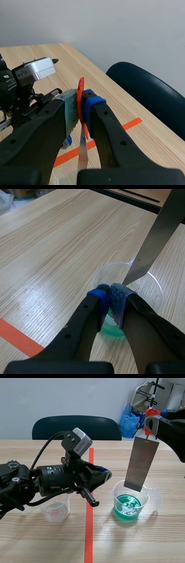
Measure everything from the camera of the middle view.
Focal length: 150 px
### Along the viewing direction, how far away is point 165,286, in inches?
Looks like 12.1 inches.

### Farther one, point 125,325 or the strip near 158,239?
The strip near 158,239 lies farther out.

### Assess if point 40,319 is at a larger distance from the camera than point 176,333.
Yes

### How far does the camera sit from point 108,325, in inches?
Depth: 8.6 inches.

